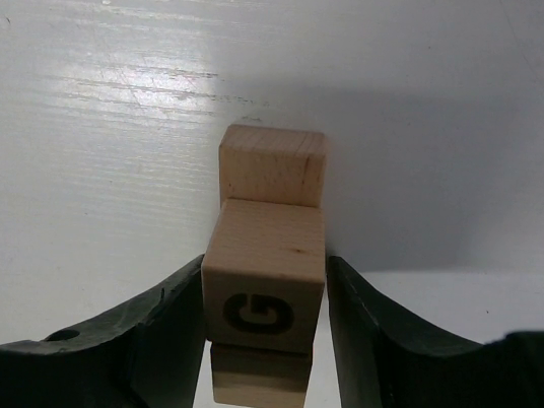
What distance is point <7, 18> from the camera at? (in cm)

Looks like 10.9 cm.

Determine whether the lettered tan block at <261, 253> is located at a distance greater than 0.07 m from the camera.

Yes

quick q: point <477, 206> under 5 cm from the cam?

No

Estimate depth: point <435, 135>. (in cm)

Approximately 11.5 cm.

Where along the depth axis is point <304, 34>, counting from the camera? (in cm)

The camera is 10.3 cm from point <304, 34>.

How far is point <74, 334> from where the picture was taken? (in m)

Maybe 0.078 m.

